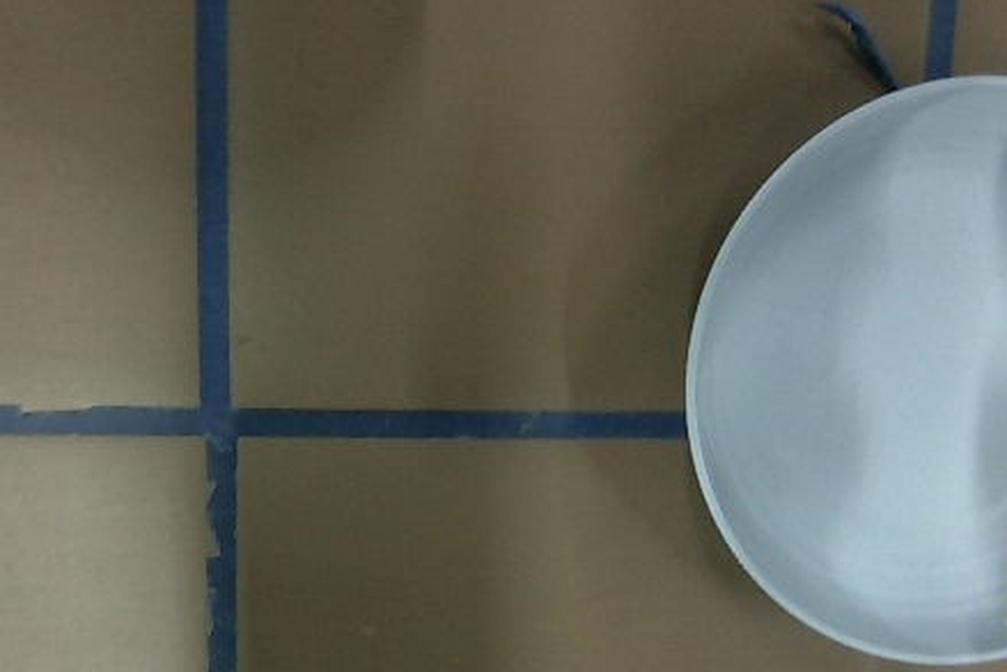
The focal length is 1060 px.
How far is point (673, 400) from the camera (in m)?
0.37
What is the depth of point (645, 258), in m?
0.36
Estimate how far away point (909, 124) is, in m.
0.35
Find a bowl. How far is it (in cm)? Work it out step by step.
Position in the image: (877, 409)
Edge pixels: (806, 621), (993, 77)
Apparent size = sqrt((993 - 806)^2 + (621 - 77)^2) = 575 px
Physical size ≈ 18.6 cm
Distance = focal length * physical size / apparent size = 1060 * 18.6 / 575 = 34.3 cm
